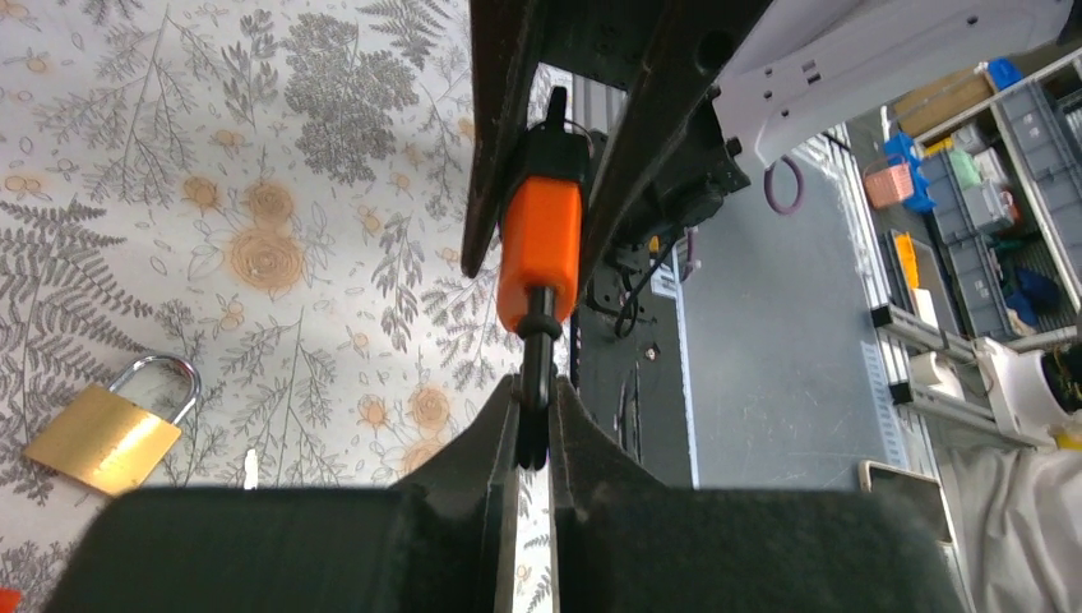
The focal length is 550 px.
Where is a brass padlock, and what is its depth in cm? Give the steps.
Pixel: (106, 439)
Opposite edges: (87, 388), (159, 460)
Apparent size = √((159 - 87)² + (460 - 388)²) = 102 px
True size ≈ 4.8 cm
Distance from the camera = focal length × true size / apparent size = 550 × 4.8 / 102 = 25.9 cm
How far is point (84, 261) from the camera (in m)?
0.293
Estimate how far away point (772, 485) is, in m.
0.528
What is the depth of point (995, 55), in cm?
33.4
